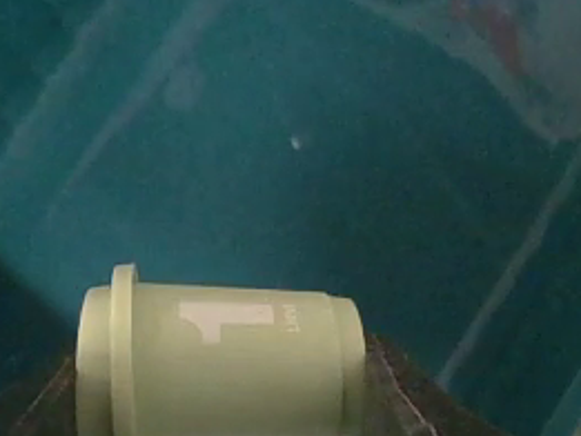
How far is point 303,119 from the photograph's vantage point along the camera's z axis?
239mm

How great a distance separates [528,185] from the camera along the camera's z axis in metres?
0.23

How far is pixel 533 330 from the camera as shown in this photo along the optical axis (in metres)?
0.21

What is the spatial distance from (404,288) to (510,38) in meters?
0.07

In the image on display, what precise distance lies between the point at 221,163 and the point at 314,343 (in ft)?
0.37

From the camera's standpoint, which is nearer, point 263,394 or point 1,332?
point 263,394

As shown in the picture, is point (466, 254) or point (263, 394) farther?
point (466, 254)

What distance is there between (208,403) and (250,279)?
0.346 ft

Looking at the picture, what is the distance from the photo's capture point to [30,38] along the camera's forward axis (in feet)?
0.74

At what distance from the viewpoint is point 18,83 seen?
0.761ft

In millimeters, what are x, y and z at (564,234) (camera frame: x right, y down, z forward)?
(68, 4, 225)

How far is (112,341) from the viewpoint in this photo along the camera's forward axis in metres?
0.13

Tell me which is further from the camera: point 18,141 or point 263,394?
point 18,141

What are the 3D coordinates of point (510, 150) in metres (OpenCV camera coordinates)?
(0.057, -0.018, 0.235)

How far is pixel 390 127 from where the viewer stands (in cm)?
23.8

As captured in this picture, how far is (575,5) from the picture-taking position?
24.1cm

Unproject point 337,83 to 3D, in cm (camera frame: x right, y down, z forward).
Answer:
(1.2, -3.6, 24.1)

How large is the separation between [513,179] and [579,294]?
5.0 cm

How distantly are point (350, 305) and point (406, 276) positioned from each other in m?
0.09

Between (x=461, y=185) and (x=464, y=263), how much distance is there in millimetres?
21

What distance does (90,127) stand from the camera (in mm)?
241
